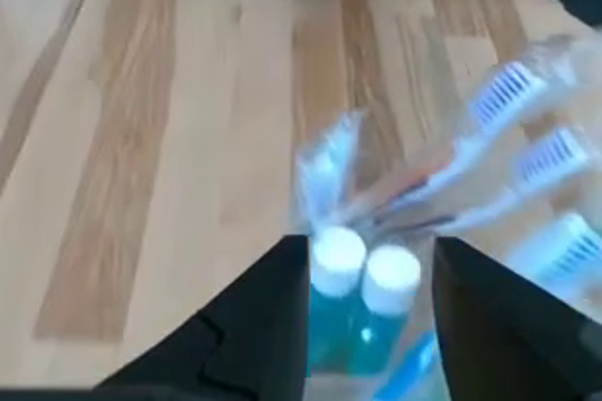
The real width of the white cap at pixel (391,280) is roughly 2.1 centimeters.
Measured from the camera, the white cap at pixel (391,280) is 25.4 centimeters away.
